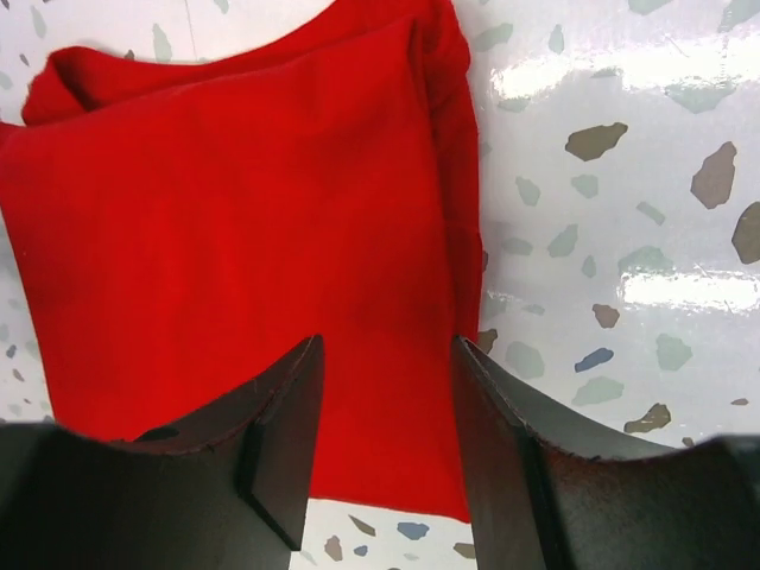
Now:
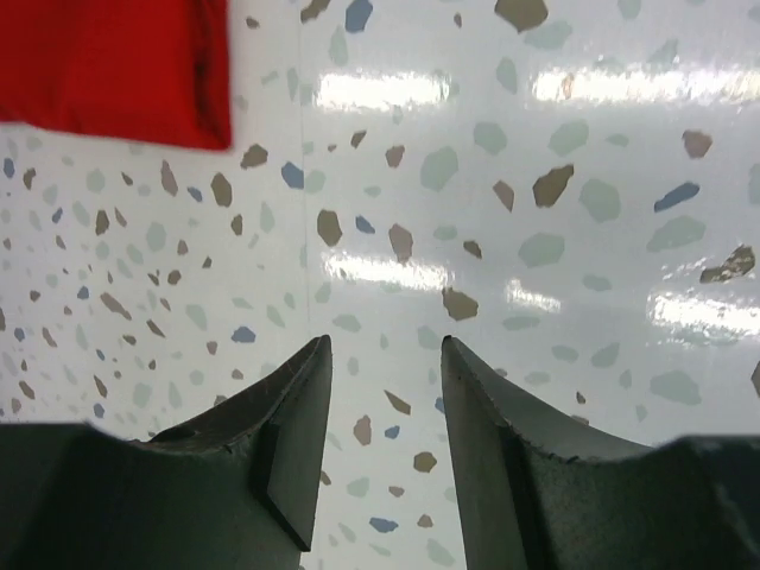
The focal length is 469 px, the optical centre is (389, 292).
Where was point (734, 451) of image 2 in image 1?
on the gripper
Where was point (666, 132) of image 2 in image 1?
[578, 304]
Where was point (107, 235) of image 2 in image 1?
hidden
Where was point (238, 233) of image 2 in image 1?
hidden
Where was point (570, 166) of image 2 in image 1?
[493, 330]
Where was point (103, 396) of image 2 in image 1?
hidden
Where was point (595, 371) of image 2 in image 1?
hidden
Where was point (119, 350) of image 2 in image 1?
hidden
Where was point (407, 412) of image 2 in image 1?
[372, 534]
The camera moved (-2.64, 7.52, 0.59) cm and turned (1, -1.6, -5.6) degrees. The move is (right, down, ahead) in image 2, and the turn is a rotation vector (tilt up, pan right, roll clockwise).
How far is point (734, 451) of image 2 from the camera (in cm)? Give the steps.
Same point in image 1: it moves with the camera, so can't triangulate
Depth by eye ≈ 3.2 cm
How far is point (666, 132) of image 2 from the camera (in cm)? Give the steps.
Same point in image 1: (578, 304)
Lens distortion: small
Without the rotation = (578, 304) rotated by (-1, 1.6, 5.6) degrees = (591, 332)
Shift in y = 332 - 132 = 200 px
Pixels from centre = 332 - 292 = 40 px
Depth = (focal length × move down - pixels from centre × move ahead) / shift = (469 × 7.52 - 40 × 0.59) / 200 = (3526.88 - 23.6) / 200 = 3503.28 / 200 = 17.5 cm
